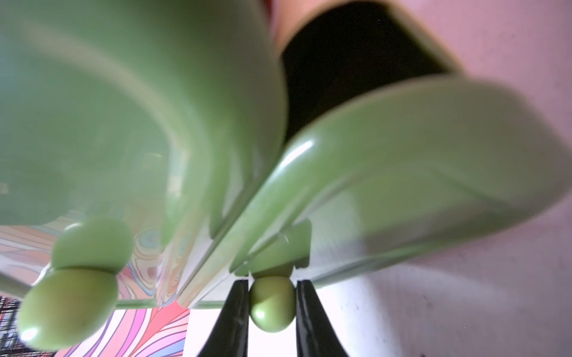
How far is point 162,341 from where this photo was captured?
0.543m

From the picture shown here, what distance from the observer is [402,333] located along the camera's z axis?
8.0cm

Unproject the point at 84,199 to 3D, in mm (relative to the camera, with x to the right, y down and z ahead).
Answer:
(-49, 5, 51)

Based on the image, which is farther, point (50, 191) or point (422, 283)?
point (422, 283)

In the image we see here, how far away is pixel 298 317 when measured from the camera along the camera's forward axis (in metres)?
0.070

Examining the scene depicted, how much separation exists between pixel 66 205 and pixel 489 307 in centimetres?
12.4

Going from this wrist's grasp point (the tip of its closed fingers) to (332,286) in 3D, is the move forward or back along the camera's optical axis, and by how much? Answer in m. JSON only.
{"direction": "forward", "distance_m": 0.021}

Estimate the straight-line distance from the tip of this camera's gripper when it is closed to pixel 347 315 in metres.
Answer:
0.040

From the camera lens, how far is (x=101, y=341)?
50.2cm

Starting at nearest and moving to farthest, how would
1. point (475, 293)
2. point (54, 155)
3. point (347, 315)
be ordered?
point (54, 155) < point (475, 293) < point (347, 315)

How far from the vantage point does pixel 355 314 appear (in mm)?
100

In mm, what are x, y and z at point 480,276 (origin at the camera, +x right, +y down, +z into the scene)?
(65, 29, 64)

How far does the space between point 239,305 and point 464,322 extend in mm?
75

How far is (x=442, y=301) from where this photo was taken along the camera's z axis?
7.1 centimetres

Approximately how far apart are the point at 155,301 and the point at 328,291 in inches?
4.65

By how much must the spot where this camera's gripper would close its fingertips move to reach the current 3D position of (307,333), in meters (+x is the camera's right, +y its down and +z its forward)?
(0.008, -0.007, -0.035)

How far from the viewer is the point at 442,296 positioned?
72 millimetres

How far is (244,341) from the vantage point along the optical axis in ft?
0.207

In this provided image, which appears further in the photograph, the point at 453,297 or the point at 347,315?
the point at 347,315

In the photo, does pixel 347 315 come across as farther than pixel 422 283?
Yes

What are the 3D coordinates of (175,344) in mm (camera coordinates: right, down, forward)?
(-281, 427, 550)

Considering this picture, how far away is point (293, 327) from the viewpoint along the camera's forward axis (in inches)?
2.63

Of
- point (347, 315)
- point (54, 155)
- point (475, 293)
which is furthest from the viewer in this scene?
point (347, 315)

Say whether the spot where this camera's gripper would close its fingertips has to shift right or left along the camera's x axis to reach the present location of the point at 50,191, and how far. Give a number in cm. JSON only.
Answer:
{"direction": "left", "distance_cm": 5.6}

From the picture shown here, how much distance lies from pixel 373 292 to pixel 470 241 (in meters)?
0.046
